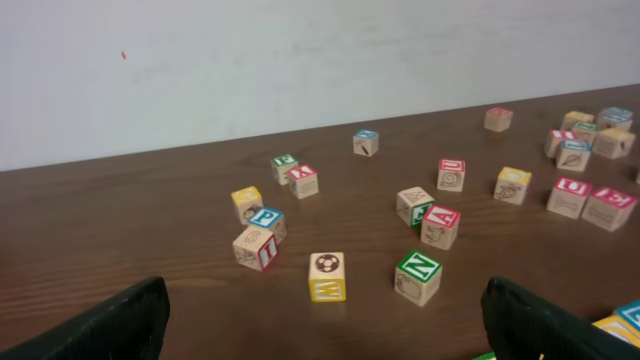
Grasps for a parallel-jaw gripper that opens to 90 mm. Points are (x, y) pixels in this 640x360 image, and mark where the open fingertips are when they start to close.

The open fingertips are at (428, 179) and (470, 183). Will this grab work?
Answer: Yes

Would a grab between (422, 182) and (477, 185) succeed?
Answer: Yes

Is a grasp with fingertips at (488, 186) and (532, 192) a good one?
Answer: Yes

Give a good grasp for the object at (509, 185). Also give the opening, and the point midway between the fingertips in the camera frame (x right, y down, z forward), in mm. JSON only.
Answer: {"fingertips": [[488, 185], [535, 199]], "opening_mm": 52, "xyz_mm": [226, 14, 387]}

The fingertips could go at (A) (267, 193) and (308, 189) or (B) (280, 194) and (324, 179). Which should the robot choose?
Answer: B

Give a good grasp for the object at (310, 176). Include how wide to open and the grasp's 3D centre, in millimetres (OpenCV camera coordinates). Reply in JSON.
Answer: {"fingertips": [[285, 193], [321, 181]], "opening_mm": 52, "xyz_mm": [-25, 9, 434]}

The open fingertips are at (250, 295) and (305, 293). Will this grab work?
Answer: No

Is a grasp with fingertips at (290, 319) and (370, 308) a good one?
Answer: No

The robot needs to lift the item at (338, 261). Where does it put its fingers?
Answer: [[300, 284], [357, 282]]

